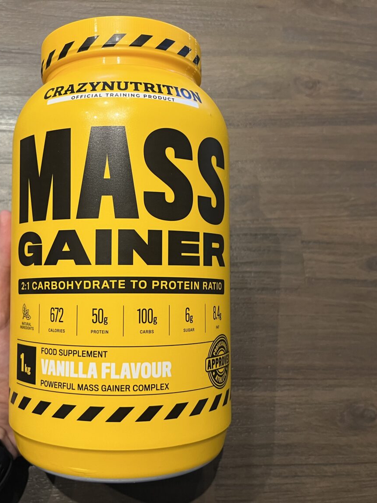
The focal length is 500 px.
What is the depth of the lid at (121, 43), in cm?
31.3
